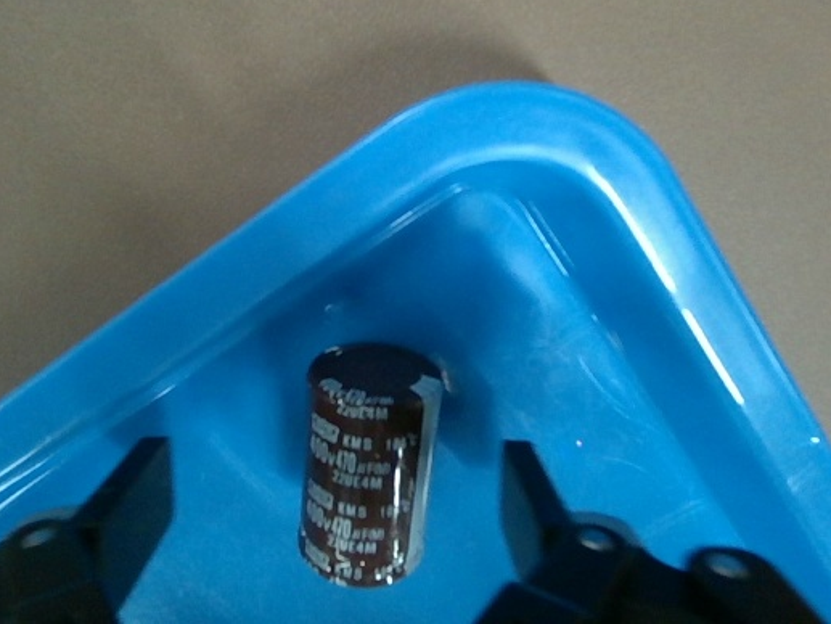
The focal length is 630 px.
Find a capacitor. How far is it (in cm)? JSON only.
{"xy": [365, 463], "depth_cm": 12.6}
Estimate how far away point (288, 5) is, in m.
0.130
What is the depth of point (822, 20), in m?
0.131
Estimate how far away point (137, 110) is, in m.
0.136
